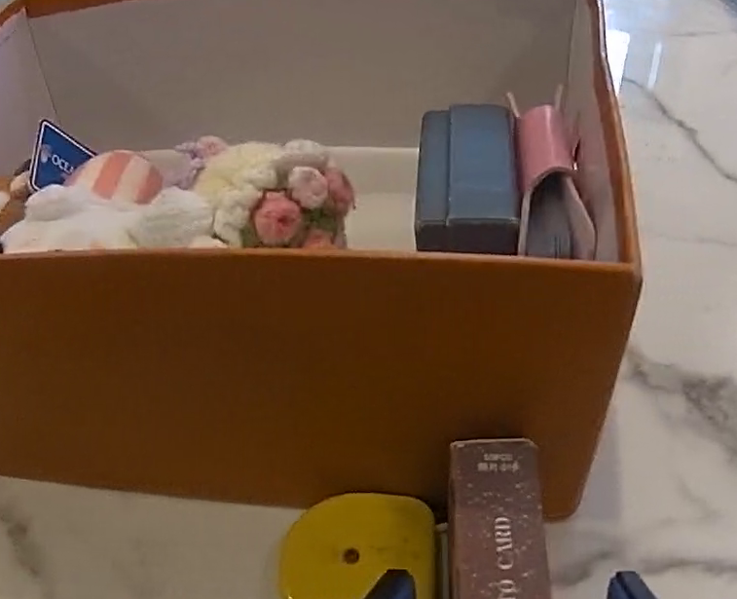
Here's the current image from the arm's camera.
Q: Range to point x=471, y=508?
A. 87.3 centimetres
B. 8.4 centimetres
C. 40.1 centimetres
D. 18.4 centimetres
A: D.
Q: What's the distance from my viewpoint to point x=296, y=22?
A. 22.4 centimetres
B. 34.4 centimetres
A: B.
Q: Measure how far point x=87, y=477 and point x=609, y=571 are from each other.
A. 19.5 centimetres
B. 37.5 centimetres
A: A.
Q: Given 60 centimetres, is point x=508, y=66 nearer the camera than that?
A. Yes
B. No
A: A.
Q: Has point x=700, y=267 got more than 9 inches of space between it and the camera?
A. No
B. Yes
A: B.
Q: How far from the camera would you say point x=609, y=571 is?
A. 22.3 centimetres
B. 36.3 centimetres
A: A.
